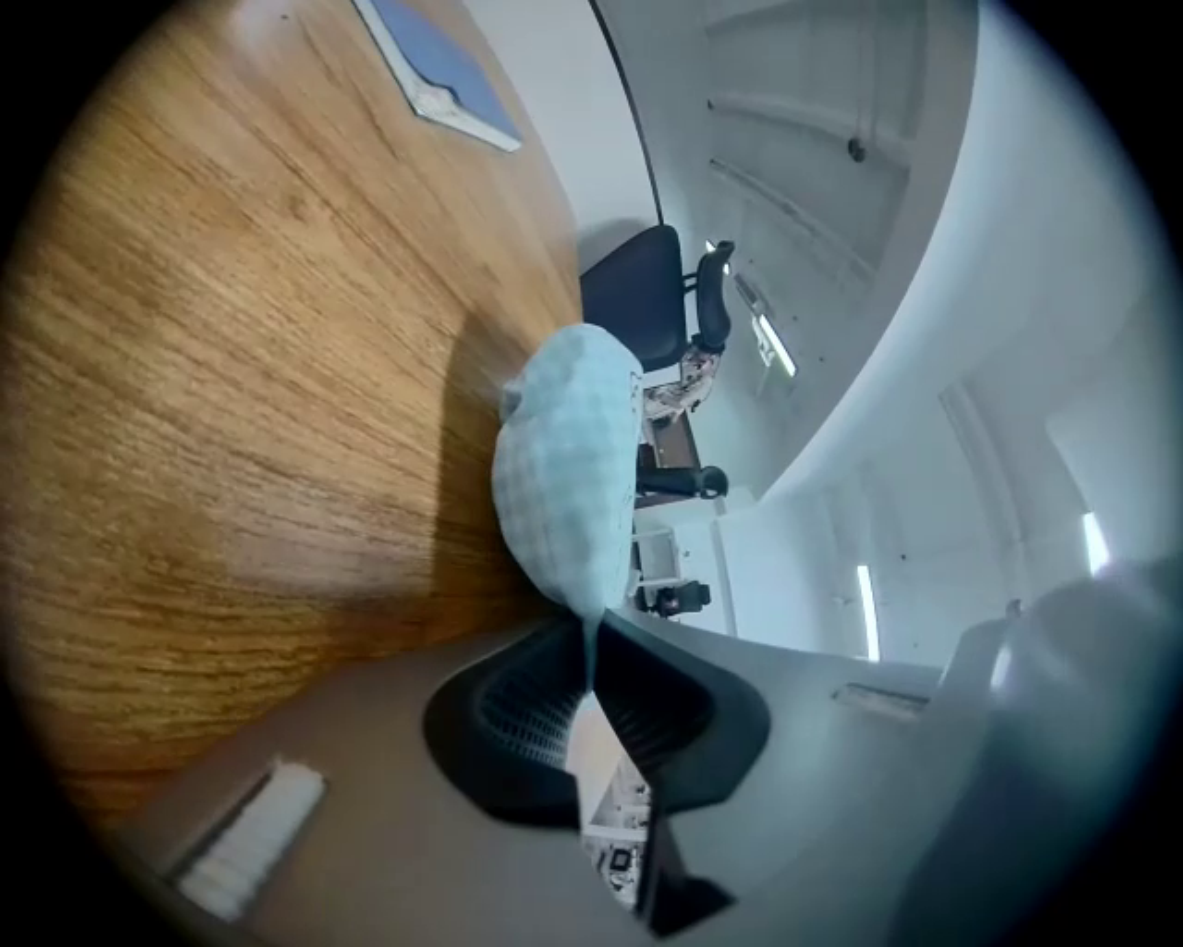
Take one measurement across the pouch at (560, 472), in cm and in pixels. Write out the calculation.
Real size ≈ 6.0 cm
Edge pixels: (492, 467), (634, 478)
Size in pixels = sqrt((634 - 492)^2 + (478 - 467)^2) = 142 px
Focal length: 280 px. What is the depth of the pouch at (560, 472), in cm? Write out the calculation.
Depth = focal length * real size / size in pixels = 280 * 6.0 / 142 = 11.8 cm
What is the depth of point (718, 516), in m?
4.124
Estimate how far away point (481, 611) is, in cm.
9.6
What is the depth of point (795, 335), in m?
3.166
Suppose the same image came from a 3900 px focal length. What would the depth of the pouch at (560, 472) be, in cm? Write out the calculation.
Depth = focal length * real size / size in pixels = 3900 * 6.0 / 142 = 164.8 cm
